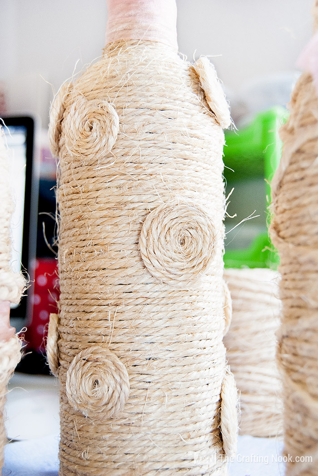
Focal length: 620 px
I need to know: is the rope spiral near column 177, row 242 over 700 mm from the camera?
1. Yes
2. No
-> 2
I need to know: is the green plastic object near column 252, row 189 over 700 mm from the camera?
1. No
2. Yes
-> 1
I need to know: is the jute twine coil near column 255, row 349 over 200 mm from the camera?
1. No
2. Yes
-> 2
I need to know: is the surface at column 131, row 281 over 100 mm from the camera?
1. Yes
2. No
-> 1
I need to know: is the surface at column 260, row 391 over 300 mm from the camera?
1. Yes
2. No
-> 1
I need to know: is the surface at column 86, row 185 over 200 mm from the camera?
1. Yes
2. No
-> 1
